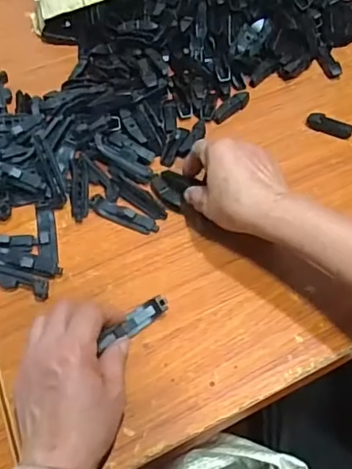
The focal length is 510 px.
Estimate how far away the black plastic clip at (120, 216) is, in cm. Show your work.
Opposite edges: (89, 201), (157, 231)
True size ≈ 7.5 cm
Size in the image = sqrt((157 - 89)^2 + (231 - 201)^2) = 74 px
Depth = focal length * true size / size in the image = 510 * 7.5 / 74 = 51.7 cm
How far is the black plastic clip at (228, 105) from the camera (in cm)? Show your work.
Opposite edges: (211, 119), (249, 94)
True size ≈ 5.4 cm
Size in the image = sqrt((249 - 211)^2 + (119 - 94)^2) = 45 px
Depth = focal length * true size / size in the image = 510 * 5.4 / 45 = 61.2 cm
